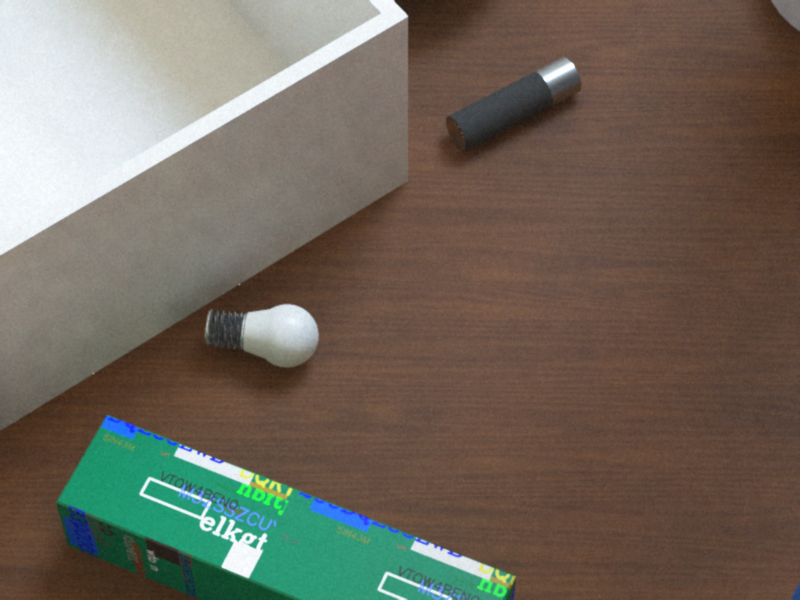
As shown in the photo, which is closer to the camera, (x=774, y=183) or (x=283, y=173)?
(x=283, y=173)

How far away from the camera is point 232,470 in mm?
956

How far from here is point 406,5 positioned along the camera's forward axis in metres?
1.14

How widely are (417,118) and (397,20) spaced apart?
0.414ft

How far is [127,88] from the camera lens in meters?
1.11

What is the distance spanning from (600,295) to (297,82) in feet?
0.59

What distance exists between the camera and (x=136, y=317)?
1017mm

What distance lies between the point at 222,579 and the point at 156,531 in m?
0.03

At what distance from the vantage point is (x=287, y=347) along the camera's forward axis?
1.01m

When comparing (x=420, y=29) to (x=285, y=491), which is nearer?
(x=285, y=491)

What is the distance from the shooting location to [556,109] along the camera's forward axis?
110.5 cm

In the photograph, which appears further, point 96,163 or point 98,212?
point 96,163

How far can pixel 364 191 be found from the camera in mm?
1064

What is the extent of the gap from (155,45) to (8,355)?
0.21m

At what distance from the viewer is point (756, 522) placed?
0.99 meters

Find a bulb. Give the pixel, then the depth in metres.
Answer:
(266,333), 1.011 metres

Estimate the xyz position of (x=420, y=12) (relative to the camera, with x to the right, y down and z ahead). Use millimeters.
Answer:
(10, -140, 1136)

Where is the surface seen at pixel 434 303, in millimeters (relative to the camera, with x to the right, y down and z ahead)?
(15, 2, 1047)
